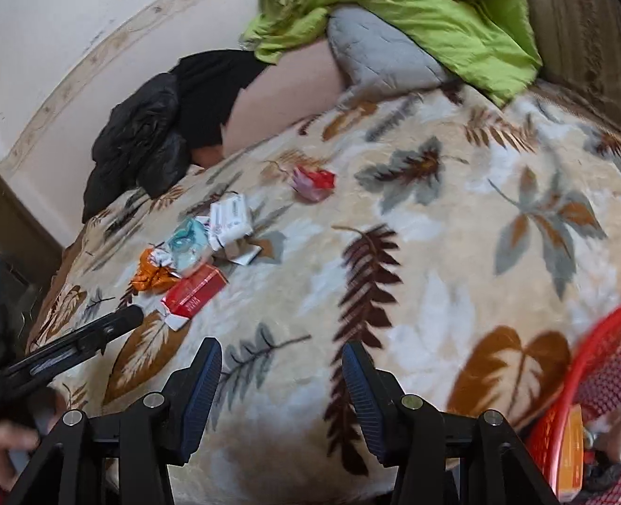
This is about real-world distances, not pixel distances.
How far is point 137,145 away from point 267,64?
41.4 cm

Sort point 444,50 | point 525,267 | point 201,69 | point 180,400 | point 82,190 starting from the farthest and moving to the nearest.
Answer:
point 82,190
point 201,69
point 444,50
point 525,267
point 180,400

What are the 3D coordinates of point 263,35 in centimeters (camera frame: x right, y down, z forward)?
(-10.8, -59.8, 62.1)

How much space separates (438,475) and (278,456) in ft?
0.57

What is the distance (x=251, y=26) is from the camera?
630mm

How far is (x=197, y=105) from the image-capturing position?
668mm

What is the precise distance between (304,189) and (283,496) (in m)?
0.34

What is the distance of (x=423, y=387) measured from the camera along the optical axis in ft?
0.57

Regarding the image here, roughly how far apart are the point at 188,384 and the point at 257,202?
0.38 m

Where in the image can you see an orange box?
(570, 452)

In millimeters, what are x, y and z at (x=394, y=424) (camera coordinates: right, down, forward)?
(25, 48, 69)

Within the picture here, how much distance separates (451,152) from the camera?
0.34 meters

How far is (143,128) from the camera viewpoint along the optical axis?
64.1cm

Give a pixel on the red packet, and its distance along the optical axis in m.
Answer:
(194, 293), 0.307 m

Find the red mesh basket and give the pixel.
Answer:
[604, 354]

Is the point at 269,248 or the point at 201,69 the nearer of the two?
the point at 269,248

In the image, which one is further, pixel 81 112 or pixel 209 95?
pixel 81 112

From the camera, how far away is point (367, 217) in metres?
0.32

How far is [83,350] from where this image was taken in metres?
0.14

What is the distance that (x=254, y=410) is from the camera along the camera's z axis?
0.666ft
